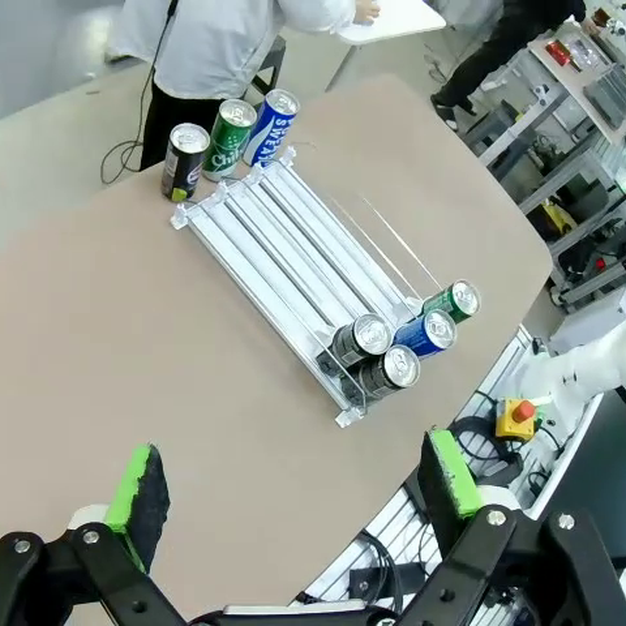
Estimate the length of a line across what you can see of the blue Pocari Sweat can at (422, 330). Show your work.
True size ~ 5.1 cm
Endpoints: (417, 317), (433, 354)
Apparent size = sqrt((433 - 417)**2 + (354 - 317)**2) = 40 px
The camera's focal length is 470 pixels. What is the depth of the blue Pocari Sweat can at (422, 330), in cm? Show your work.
Depth = focal length * true size / apparent size = 470 * 5.1 / 40 = 59.9 cm
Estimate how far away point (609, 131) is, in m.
1.58
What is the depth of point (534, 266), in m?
0.90
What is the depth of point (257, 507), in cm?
55.9
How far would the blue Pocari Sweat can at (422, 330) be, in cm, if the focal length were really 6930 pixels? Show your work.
Depth = focal length * true size / apparent size = 6930 * 5.1 / 40 = 883.6 cm
